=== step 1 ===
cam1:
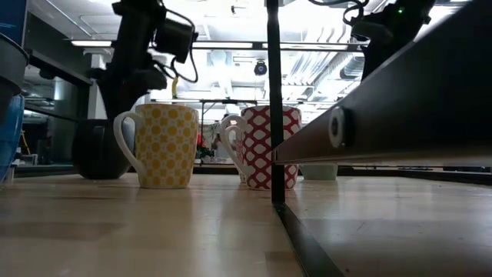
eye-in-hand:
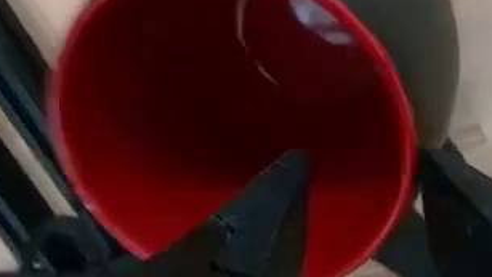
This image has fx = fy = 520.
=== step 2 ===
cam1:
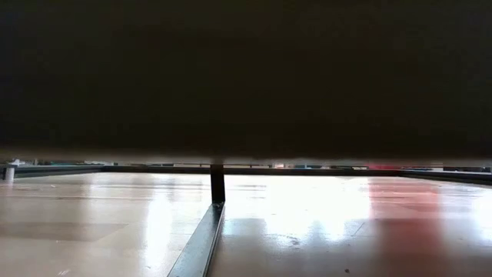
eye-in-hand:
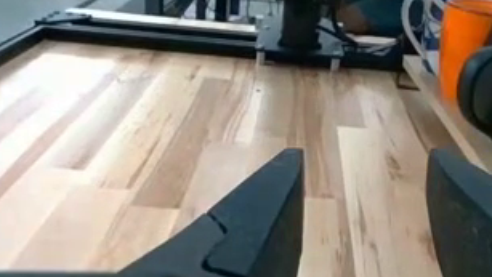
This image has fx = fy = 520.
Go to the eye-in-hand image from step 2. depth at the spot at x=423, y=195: 448 mm.
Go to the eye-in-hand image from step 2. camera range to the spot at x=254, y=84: 666 mm.
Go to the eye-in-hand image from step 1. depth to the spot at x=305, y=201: 91 mm.
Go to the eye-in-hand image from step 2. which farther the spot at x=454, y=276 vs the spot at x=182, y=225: The spot at x=182, y=225.
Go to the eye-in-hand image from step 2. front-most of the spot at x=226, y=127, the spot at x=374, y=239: The spot at x=374, y=239.
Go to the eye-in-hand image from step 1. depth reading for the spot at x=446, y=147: 211 mm.
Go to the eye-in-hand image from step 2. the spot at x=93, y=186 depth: 448 mm.
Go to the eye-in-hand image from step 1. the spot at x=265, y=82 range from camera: 200 mm.
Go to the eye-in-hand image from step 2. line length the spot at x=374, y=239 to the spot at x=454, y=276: 316 mm.
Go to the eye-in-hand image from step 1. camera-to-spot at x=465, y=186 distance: 82 mm.
